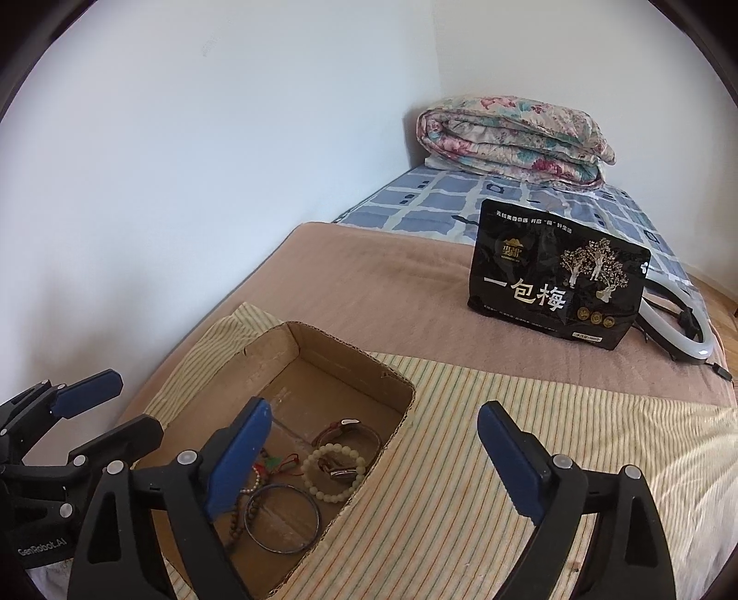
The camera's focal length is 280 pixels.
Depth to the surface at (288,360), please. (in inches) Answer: Approximately 13 inches
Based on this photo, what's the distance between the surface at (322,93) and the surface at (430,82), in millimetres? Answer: Approximately 827 millimetres
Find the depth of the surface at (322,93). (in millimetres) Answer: Approximately 493 millimetres
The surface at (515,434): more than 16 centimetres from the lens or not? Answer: No
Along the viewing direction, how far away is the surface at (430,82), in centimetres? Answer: Approximately 95 centimetres
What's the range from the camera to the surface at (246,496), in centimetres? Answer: Approximately 21 centimetres
